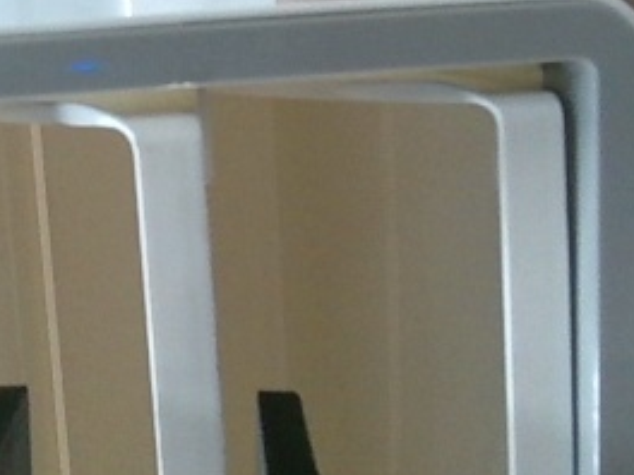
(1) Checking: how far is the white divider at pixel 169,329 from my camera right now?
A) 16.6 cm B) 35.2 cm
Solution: A
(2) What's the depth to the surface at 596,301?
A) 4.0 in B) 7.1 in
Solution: B
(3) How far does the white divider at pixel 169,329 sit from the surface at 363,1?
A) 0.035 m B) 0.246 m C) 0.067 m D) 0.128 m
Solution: C
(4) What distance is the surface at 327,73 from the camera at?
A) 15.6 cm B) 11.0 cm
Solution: A
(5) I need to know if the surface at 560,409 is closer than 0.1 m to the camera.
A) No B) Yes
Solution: A
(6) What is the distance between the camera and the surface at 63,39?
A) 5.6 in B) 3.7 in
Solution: A
